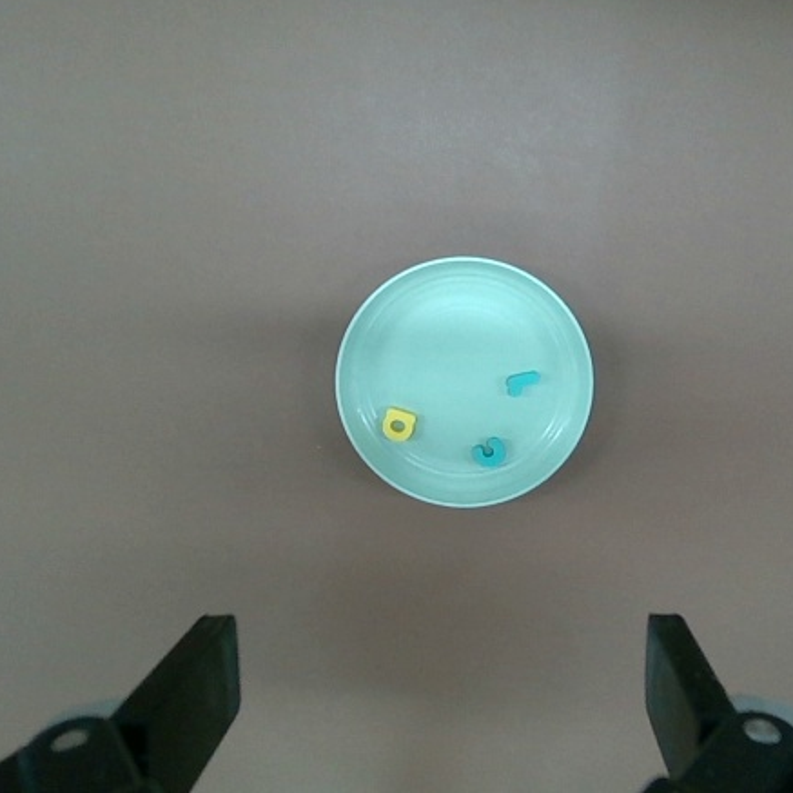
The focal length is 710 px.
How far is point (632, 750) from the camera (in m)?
0.634
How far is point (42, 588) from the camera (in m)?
0.585
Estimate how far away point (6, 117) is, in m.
0.512
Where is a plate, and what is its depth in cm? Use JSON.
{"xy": [465, 380], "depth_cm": 55.8}
